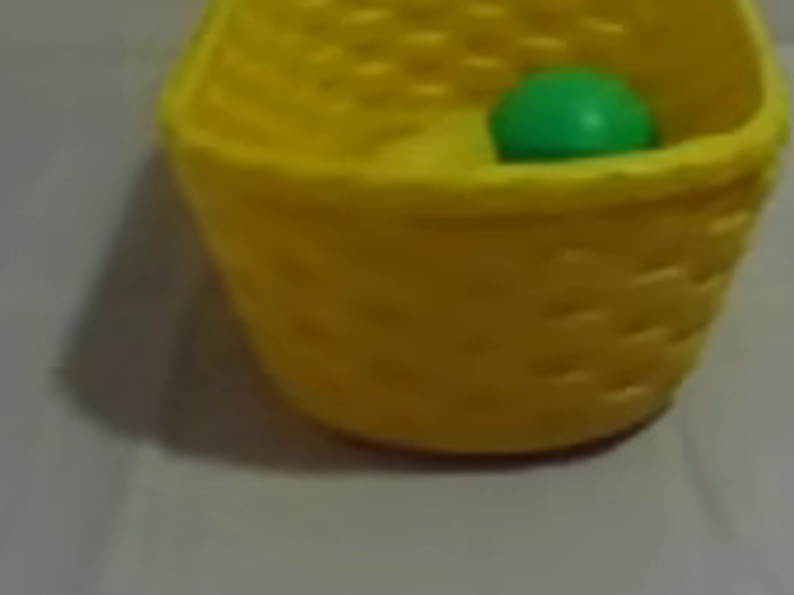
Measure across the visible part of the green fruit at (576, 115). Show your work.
Actual size ≈ 5.9 cm
Edges: (491, 115), (652, 115)
Size in the image = 652 − 491 = 161 px
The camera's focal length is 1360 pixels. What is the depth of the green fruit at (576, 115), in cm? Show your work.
Distance = focal length × actual size / size in the image = 1360 × 5.9 / 161 = 49.8 cm
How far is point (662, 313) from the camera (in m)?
0.395
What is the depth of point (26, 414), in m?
0.451
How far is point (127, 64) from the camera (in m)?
0.665
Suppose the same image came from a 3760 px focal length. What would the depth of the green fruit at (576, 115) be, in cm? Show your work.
Distance = focal length × actual size / size in the image = 3760 × 5.9 / 161 = 137.8 cm
